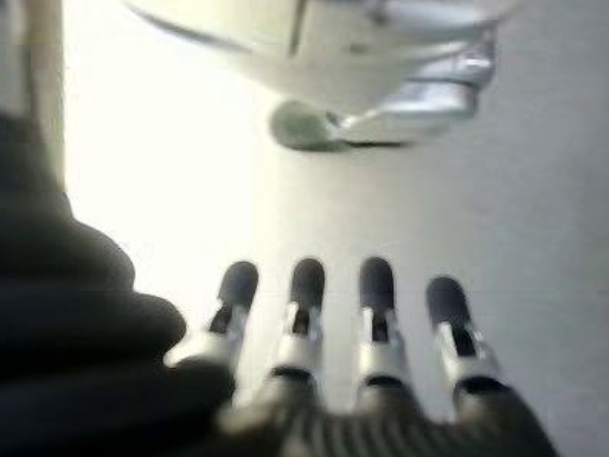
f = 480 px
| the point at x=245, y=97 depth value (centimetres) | 59 |
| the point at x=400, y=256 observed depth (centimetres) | 64 |
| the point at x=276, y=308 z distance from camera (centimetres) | 63 |
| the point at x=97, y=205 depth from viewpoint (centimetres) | 60 |
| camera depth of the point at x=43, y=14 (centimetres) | 41 |
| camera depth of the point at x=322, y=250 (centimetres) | 63 |
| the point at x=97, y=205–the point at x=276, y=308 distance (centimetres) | 25 |
